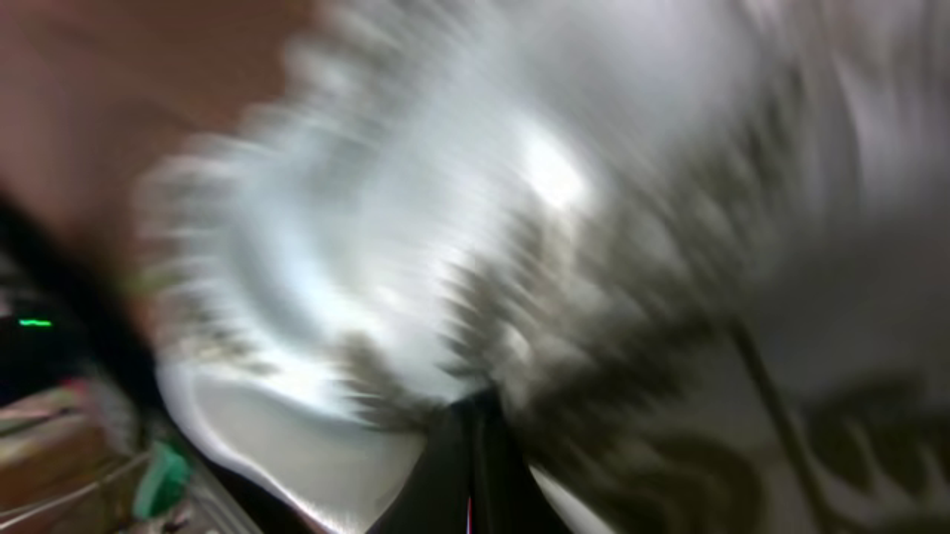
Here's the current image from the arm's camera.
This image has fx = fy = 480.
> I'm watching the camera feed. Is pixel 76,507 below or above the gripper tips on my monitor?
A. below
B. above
A. below
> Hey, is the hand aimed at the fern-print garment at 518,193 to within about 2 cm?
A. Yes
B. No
B. No
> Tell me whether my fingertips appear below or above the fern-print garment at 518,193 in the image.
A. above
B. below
B. below
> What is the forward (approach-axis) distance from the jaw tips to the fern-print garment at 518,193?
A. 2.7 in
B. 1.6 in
A. 2.7 in
